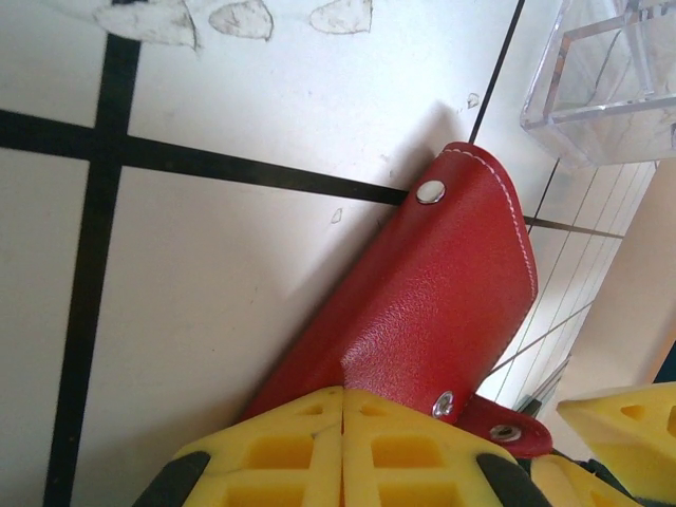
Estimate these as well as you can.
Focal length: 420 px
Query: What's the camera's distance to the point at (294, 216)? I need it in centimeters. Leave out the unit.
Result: 8.0
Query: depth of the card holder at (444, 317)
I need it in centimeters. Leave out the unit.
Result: 10.7
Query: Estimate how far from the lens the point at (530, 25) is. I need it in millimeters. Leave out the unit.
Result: 124
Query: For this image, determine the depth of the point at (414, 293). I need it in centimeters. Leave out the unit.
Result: 9.5
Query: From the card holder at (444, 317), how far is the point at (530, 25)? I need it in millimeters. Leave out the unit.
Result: 91
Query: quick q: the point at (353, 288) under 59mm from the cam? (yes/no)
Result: No
